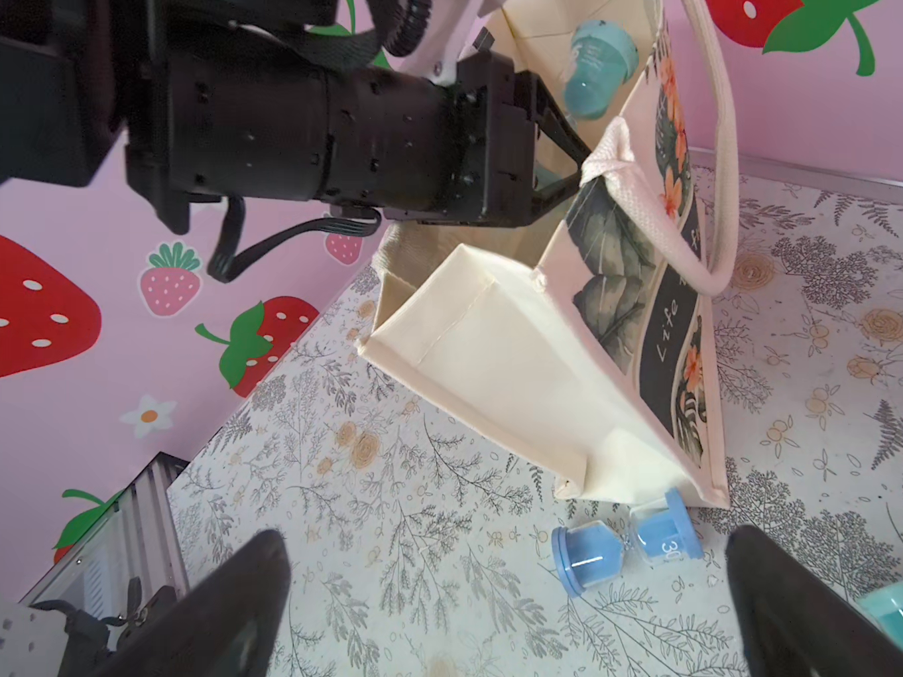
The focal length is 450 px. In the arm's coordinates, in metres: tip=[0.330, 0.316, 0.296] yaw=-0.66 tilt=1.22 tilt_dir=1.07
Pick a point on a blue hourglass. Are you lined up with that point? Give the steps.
Blue hourglass: at (627, 552)
Spot straight below the gripper: (676, 673)
Gap right in the image ≈ -0.020 m
Gap up in the image ≈ 0.068 m
Image right, in the arm's axes = (cos(yaw), sin(yaw)) = (cos(-0.66), sin(-0.66)) = (0.790, -0.613)
Image up, in the arm's axes = (-sin(yaw), cos(yaw)) = (0.613, 0.790)
Move = gap right * image right + gap up * image up = -0.020 * (0.790, -0.613) + 0.068 * (0.613, 0.790) = (0.026, 0.066) m
New position = tip + move = (0.330, 0.316) + (0.026, 0.066) = (0.356, 0.382) m
Distance to move = sqrt(0.026^2 + 0.066^2) = 0.071 m
Lined up (within 0.02 m)? 0.071 >= 0.02, so no
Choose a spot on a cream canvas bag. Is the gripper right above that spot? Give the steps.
Cream canvas bag: at (516, 368)
Spot straight below the gripper: (676, 673)
Gap right in the image ≈ -0.039 m
Gap up in the image ≈ 0.118 m
Image right, in the arm's axes = (cos(yaw), sin(yaw)) = (cos(-0.66), sin(-0.66)) = (0.790, -0.613)
Image up, in the arm's axes = (-sin(yaw), cos(yaw)) = (0.613, 0.790)
Move = gap right * image right + gap up * image up = -0.039 * (0.790, -0.613) + 0.118 * (0.613, 0.790) = (0.042, 0.117) m
New position = tip + move = (0.330, 0.316) + (0.042, 0.117) = (0.372, 0.433) m
Distance to move = sqrt(0.042^2 + 0.117^2) = 0.124 m
Lined up (within 0.02 m)? 0.124 >= 0.02, so no
